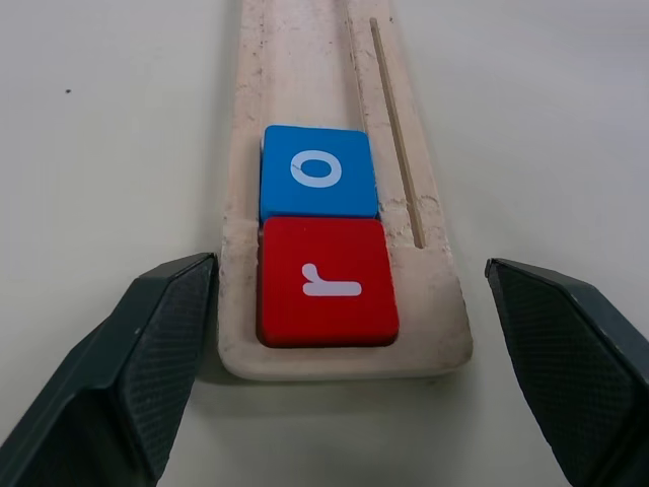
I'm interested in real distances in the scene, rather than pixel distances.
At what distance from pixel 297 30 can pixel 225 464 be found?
0.144 meters

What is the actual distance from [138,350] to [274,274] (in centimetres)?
3.4

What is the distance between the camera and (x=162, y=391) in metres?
0.068

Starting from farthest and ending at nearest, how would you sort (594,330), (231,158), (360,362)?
(231,158)
(360,362)
(594,330)

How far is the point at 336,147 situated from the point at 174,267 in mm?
52

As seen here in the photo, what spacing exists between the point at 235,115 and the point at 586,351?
0.105 meters

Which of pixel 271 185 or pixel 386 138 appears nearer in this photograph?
pixel 271 185

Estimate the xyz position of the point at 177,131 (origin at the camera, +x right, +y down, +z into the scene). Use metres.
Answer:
(-0.048, -0.038, 0.131)

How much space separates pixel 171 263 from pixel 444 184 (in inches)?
3.41

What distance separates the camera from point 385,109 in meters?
0.133

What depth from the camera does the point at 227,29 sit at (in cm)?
16.0

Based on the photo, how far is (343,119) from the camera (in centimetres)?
13.2

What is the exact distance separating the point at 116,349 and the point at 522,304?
7.8 cm

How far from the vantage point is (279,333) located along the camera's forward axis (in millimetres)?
82

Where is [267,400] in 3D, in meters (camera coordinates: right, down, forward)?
(-0.014, 0.037, 0.095)

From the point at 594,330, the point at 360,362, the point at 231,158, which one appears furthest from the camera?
the point at 231,158

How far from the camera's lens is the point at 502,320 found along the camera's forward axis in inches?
3.61

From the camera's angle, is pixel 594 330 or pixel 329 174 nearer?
pixel 594 330

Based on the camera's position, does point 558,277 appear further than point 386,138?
No

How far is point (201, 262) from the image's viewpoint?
0.303ft

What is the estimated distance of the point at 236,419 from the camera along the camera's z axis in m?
0.092

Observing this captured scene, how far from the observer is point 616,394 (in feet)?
0.195

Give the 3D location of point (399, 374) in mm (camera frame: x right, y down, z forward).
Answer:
(17, 29, 88)
